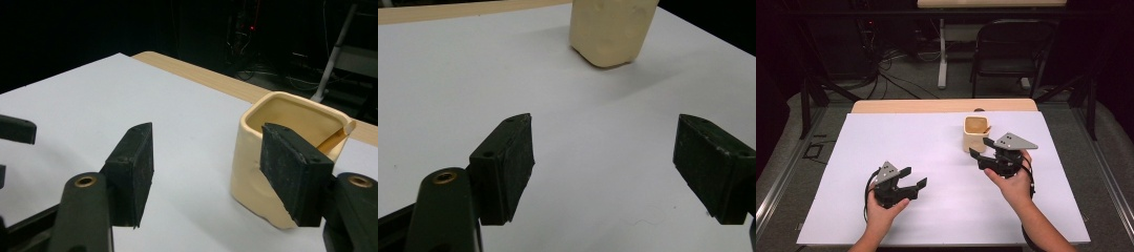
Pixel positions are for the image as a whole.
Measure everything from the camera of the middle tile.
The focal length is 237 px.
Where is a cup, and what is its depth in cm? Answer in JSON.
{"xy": [611, 29], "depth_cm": 26.4}
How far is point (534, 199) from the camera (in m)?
0.170
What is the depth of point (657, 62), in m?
0.353
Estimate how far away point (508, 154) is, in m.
0.077
